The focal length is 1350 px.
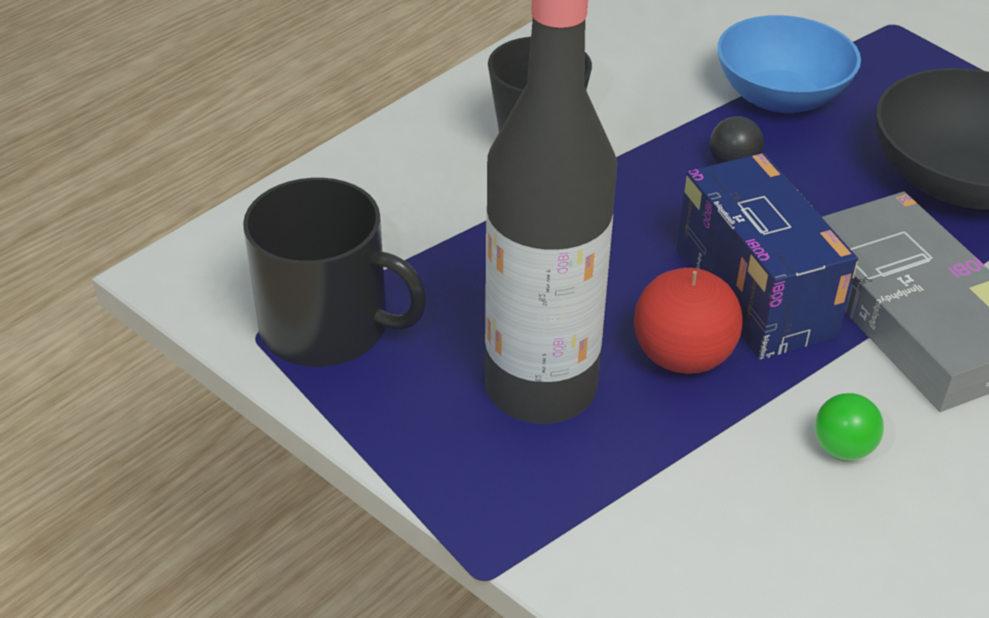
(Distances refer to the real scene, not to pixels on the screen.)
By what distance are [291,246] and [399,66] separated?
1581 mm

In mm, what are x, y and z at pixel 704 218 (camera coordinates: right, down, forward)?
(149, -64, 956)

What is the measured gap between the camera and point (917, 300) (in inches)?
36.42

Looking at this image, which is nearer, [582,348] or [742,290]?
[582,348]

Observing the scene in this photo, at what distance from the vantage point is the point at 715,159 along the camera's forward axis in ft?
3.536

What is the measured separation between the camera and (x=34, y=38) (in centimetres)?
254.2

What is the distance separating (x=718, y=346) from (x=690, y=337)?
21 mm

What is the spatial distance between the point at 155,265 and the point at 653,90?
0.454m

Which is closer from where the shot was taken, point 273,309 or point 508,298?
point 508,298

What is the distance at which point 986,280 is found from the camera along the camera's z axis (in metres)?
0.940

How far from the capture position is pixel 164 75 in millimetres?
2455

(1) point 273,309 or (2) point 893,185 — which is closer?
(1) point 273,309

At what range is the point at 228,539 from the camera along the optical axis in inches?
66.69

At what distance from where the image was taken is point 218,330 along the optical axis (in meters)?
0.949

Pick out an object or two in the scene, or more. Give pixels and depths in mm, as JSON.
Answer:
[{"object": "box", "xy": [919, 297], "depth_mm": 927}, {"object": "ball", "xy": [735, 140], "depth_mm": 1058}]

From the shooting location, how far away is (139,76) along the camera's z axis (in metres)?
2.452

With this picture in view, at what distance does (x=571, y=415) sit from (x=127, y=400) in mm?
1127

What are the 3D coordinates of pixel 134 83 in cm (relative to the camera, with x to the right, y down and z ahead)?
(-64.8, -40.6, 243.4)
